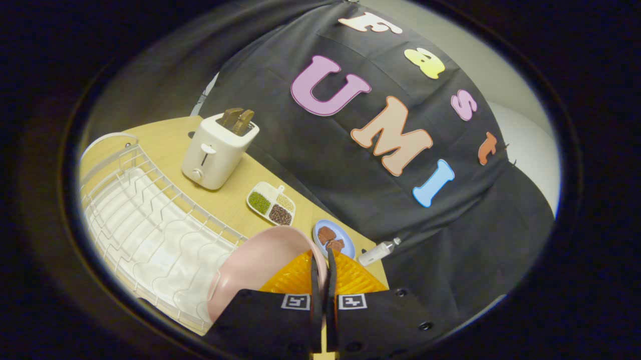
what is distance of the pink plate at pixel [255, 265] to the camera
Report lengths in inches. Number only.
7.8
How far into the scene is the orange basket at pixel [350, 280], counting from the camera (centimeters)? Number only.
8.2
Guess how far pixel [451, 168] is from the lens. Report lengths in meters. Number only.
0.691
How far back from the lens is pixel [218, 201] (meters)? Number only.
0.361
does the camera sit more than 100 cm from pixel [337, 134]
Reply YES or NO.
NO
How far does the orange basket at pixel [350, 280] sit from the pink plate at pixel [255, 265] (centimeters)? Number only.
17.6
